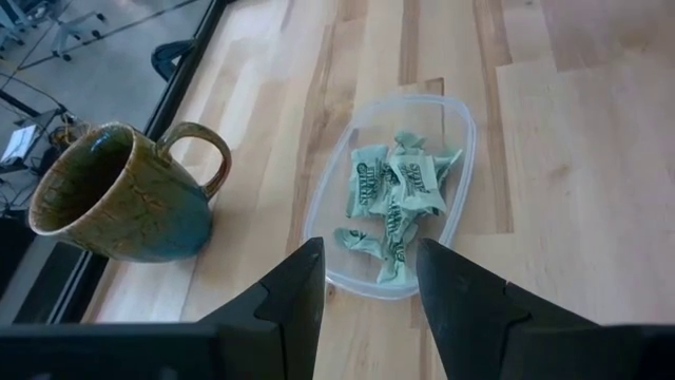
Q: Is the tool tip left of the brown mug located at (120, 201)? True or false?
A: false
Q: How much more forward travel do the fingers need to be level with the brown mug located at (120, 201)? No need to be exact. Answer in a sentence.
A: Moving straight along its axis, the tool tip reaches the level of the brown mug located at (120, 201) after 13 centimeters.
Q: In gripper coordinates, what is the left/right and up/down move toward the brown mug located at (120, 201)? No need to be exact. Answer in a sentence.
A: The in-plane displacement from the gripper axis to the brown mug located at (120, 201) amounts to 17 centimeters left and 3 centimeters down.
